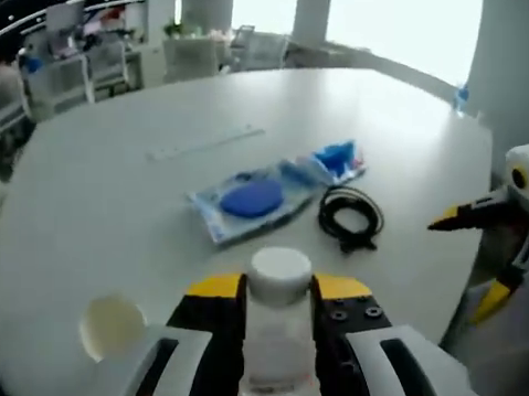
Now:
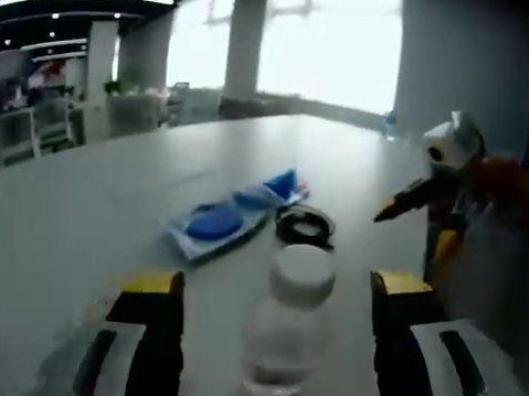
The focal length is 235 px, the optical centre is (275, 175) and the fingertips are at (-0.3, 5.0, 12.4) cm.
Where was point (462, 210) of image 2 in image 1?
[524, 263]
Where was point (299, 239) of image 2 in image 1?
[339, 233]
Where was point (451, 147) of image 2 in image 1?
out of view
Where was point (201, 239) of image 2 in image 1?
[234, 217]
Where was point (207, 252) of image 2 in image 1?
[236, 235]
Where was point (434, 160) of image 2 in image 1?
[515, 185]
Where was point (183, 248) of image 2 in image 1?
[210, 229]
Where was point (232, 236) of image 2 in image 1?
[268, 218]
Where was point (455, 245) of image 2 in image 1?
[503, 301]
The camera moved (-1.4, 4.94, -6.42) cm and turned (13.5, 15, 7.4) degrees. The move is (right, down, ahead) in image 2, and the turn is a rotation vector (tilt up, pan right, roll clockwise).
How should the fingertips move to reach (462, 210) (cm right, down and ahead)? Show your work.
Same point in image 1: (524, 263)
Lens distortion: too large to triangulate
Estimated depth ≈ 20.8 cm
Right of the camera ≈ 21.9 cm
Down from the camera ≈ 4.1 cm
Offset = (right, down, depth) - fingertips = (21.9, 4.1, 20.8) - (-0.3, 5.0, 12.4) = (22.2, -0.9, 8.4) cm
Between the fingers? no
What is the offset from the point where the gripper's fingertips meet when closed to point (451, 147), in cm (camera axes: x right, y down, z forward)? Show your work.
Same point in image 1: out of view, so can't triangulate
Estimated depth ≈ 23.2 cm
Right of the camera ≈ 22.0 cm
Down from the camera ≈ -3.5 cm
Offset = (right, down, depth) - fingertips = (22.0, -3.5, 23.2) - (-0.3, 5.0, 12.4) = (22.3, -8.5, 10.8) cm
Between the fingers? no
